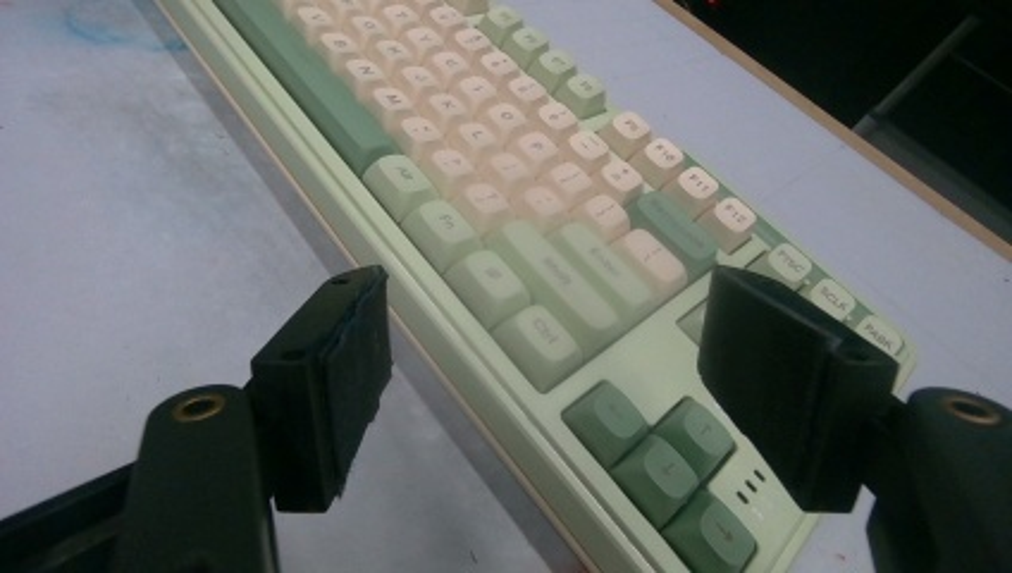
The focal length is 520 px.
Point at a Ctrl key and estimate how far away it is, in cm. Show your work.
Position in the image: (535, 340)
Opposite edges: (514, 316), (563, 374)
Apparent size = sqrt((563 - 514)^2 + (374 - 316)^2) = 76 px
True size: about 2.1 cm
Distance from the camera = focal length * true size / apparent size = 520 * 2.1 / 76 = 14.4 cm
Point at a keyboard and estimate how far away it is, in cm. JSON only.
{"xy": [545, 223], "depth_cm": 17.7}
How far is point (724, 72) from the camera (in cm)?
39.5
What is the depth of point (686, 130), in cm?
31.8
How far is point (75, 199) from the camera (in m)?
0.16
